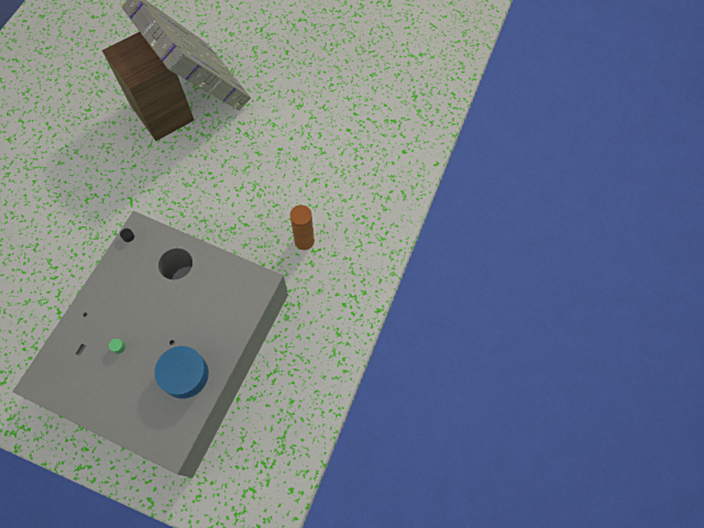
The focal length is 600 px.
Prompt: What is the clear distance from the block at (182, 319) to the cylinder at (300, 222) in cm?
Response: 5.4 cm.

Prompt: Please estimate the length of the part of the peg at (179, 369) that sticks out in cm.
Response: 2.1 cm.

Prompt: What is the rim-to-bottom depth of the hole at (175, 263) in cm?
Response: 4.9 cm.

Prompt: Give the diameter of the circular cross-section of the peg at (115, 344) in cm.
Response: 1.2 cm.

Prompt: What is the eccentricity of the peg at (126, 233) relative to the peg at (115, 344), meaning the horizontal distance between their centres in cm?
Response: 11.5 cm.

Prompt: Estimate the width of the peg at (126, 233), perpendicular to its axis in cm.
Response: 1.2 cm.

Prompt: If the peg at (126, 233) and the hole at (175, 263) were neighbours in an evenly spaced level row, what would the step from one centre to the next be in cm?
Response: 5.8 cm.

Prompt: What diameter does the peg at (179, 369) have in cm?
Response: 4.4 cm.

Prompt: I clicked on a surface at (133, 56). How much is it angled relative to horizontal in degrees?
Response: 0 degrees.

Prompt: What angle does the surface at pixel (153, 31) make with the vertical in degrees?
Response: 62 degrees.

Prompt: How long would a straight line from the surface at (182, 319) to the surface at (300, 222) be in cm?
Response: 15.0 cm.

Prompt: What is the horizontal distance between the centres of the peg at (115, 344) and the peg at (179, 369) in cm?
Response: 6.9 cm.

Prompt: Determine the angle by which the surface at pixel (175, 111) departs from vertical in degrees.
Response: 0 degrees.

